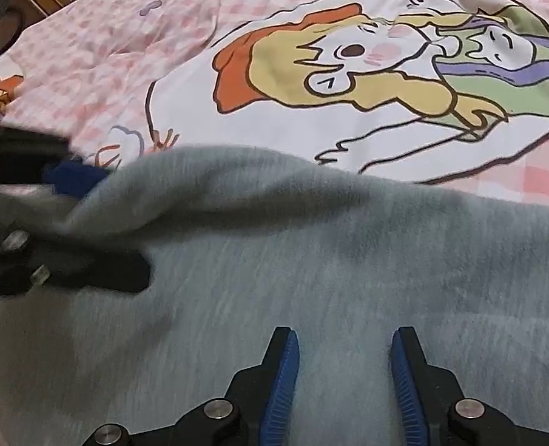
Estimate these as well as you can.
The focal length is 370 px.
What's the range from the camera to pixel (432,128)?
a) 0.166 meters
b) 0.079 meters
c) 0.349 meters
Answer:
a) 0.166 meters
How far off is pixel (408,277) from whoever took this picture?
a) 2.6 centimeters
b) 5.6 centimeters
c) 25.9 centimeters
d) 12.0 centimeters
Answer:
d) 12.0 centimeters
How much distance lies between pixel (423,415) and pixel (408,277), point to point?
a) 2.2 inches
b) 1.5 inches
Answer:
a) 2.2 inches
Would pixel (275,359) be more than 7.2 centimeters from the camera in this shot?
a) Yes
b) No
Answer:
a) Yes
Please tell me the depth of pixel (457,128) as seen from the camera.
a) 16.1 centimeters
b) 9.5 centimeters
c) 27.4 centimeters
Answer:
a) 16.1 centimeters
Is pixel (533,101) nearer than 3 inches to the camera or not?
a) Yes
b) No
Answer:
b) No
